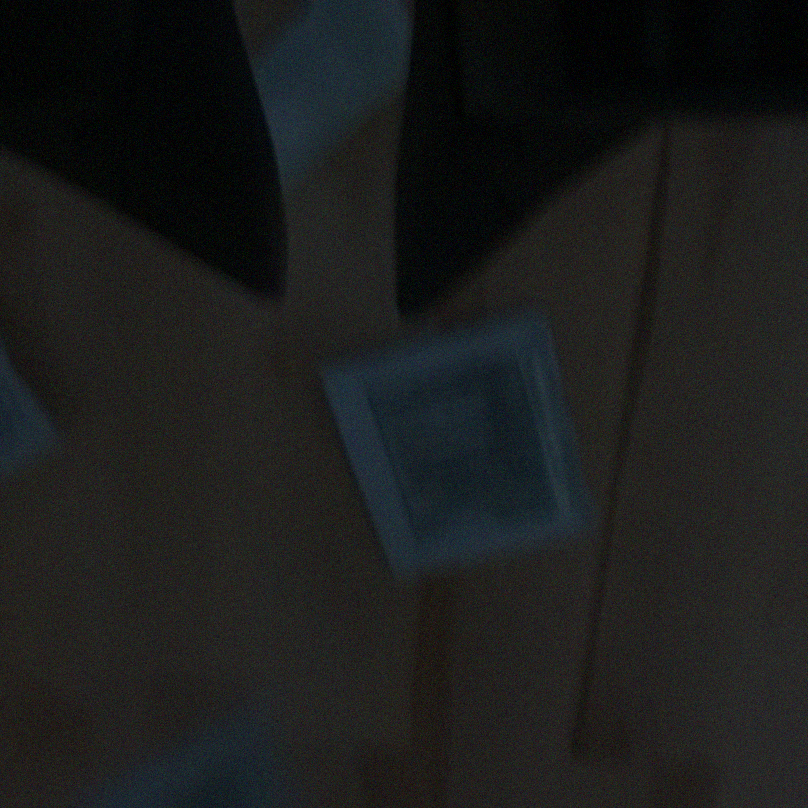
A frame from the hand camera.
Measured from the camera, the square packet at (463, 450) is 16.8 centimeters away.
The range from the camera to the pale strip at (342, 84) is 14.4 centimeters.
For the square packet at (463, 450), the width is 5.2 centimeters.
